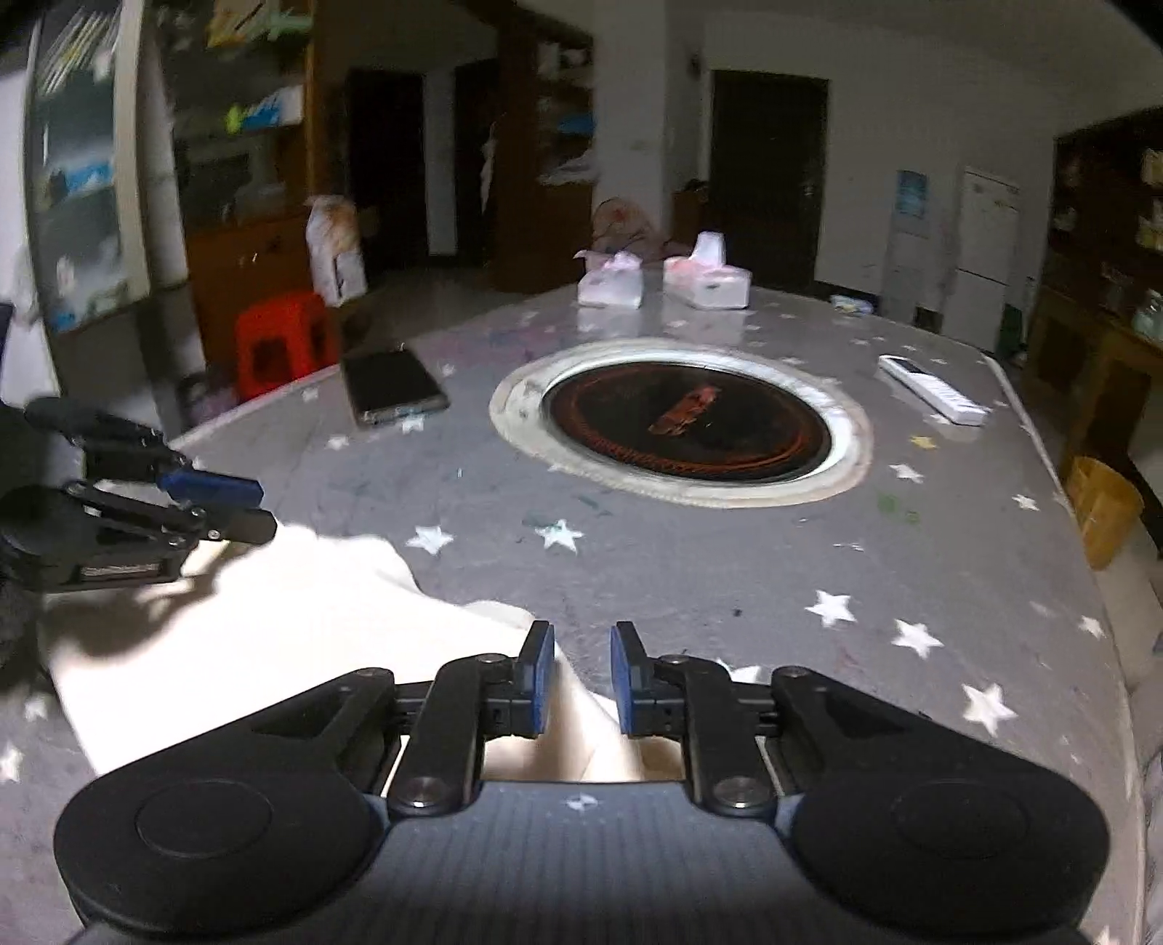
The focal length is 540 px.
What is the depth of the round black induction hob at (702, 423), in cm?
42.3
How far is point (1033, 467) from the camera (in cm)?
35.8
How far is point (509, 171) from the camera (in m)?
3.379
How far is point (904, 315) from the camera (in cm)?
377.1
